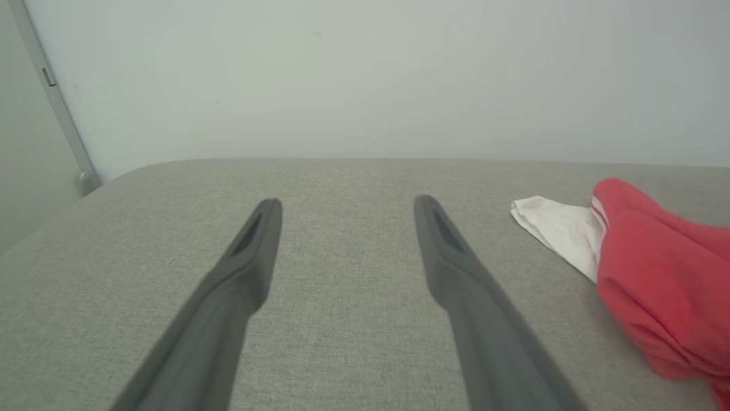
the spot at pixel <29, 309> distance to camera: 261 millimetres
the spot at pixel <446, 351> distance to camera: 224 millimetres
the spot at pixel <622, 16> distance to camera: 527 millimetres
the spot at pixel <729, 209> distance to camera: 350 millimetres
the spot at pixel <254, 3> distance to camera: 553 millimetres
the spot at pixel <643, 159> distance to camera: 657 millimetres
